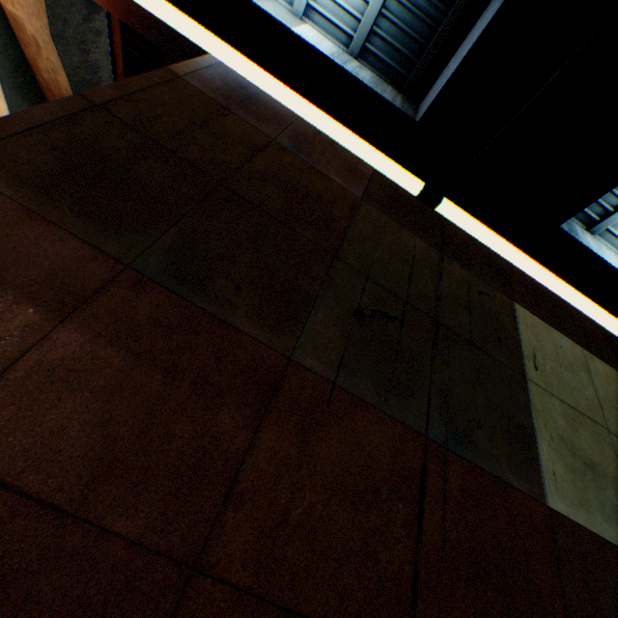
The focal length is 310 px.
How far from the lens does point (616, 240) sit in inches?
383

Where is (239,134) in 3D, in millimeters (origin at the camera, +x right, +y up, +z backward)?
(-928, 2342, -4152)

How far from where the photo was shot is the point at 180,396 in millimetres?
2164

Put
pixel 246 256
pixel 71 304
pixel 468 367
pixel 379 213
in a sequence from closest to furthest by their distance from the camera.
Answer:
pixel 71 304
pixel 246 256
pixel 468 367
pixel 379 213

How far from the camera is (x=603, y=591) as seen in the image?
2.85 meters

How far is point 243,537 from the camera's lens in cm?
191

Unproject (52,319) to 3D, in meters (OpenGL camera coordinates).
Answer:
(-1.72, -0.07, -2.07)

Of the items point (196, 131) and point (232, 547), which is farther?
point (196, 131)

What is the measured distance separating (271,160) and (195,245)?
1.97m

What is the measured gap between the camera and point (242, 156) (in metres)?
3.92

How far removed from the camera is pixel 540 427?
368 centimetres

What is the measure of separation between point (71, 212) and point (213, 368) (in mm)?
1742

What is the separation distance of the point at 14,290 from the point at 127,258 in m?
0.74

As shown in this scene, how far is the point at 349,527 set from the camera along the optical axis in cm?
219

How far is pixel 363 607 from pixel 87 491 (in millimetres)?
1838

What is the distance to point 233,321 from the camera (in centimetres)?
265

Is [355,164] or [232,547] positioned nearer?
[232,547]

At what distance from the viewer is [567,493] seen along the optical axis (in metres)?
3.29

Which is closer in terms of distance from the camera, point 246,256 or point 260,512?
point 260,512

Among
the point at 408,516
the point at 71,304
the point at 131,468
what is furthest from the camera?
the point at 408,516

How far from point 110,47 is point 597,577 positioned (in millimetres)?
16738

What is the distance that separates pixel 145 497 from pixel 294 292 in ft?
6.55

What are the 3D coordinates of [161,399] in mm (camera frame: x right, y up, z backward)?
(-1003, -615, -2105)
